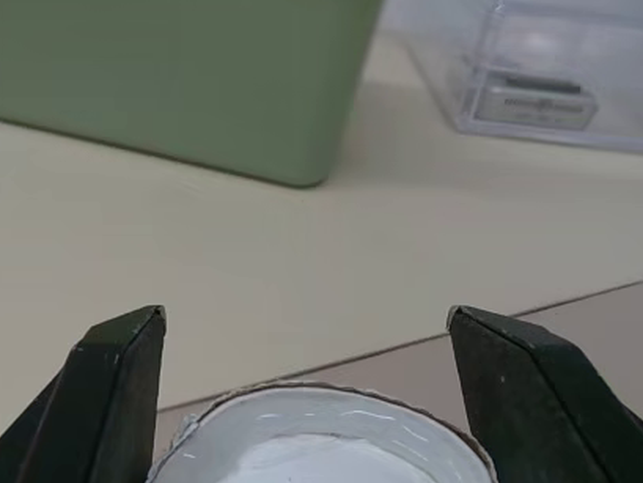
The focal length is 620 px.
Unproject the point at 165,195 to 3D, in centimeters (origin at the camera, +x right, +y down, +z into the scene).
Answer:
(-8.4, -2.4, 33.1)

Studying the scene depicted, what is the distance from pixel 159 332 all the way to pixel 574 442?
0.060 m

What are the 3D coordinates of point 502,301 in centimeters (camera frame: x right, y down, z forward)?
(8.3, 2.8, 29.9)

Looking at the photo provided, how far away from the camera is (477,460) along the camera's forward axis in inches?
3.05

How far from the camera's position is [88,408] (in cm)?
6.5

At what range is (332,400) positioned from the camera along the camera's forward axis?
8.8 cm

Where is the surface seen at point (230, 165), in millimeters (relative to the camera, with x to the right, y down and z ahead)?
(-52, -43, 357)

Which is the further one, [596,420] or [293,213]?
[293,213]

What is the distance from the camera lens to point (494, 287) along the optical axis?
1.010ft

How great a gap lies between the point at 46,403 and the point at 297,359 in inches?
7.04

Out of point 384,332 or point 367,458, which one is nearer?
point 367,458

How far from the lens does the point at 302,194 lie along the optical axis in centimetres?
35.6

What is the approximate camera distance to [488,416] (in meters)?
0.089

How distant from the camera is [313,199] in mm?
353

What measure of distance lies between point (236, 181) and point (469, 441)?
0.954 feet

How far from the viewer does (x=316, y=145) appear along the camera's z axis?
0.343m

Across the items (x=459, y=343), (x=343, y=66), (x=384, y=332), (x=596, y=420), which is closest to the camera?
(x=596, y=420)

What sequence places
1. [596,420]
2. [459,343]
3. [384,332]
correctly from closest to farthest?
[596,420]
[459,343]
[384,332]

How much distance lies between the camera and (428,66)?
55.6 cm

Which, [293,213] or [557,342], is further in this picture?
[293,213]

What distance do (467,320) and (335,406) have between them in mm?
28

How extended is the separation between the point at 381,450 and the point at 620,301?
0.271m

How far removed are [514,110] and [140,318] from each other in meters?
0.428
